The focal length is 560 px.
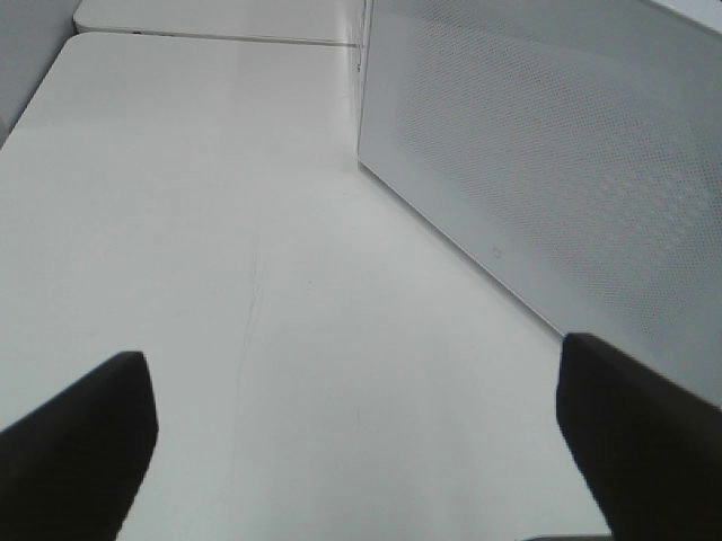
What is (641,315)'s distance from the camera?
1.160 feet

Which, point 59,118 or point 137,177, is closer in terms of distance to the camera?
point 137,177

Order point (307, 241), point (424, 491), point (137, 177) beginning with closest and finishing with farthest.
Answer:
1. point (424, 491)
2. point (307, 241)
3. point (137, 177)

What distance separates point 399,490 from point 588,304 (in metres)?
0.18

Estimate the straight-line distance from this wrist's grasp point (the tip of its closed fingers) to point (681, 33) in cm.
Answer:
25.1

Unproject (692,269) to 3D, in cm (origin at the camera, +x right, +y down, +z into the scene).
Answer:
(18.5, 1.3, 31.3)

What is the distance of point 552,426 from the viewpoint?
0.38 metres

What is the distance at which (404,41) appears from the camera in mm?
423

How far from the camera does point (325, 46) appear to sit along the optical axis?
684mm

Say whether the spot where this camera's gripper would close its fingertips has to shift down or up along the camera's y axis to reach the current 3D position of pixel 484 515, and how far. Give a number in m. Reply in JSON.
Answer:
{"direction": "down", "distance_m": 0.132}

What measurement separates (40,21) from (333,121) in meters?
0.34

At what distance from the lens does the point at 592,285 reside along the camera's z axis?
1.233 ft

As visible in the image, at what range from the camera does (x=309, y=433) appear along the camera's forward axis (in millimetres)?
368

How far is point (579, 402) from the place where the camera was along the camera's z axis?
0.368 ft

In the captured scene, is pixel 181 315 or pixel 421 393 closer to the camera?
pixel 421 393

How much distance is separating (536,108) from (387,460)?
24.3cm

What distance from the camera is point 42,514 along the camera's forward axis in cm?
8.0

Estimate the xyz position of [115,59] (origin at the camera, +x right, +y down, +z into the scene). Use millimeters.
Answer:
(-278, -214, 642)

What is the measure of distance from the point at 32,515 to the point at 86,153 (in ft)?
1.71

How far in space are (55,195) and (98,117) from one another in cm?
11.4

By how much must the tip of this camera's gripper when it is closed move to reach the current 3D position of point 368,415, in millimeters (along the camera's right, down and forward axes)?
(6, 83, 257)

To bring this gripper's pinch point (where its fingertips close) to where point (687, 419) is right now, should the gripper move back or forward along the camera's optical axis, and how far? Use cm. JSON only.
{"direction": "back", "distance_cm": 3.7}

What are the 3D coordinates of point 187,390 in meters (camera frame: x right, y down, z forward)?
(-0.117, 0.099, 0.383)

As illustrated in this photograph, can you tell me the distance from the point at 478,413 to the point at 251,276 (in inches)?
7.97

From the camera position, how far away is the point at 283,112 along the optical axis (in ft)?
1.95

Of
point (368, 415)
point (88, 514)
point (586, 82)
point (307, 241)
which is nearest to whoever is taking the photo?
point (88, 514)

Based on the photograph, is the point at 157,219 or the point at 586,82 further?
the point at 157,219
